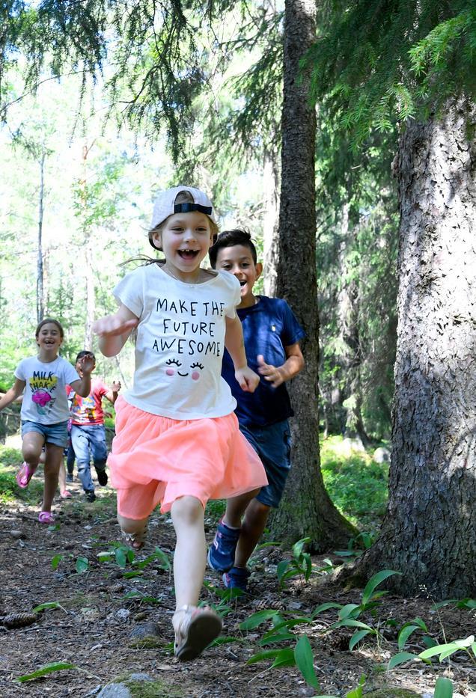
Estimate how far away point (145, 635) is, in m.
3.60
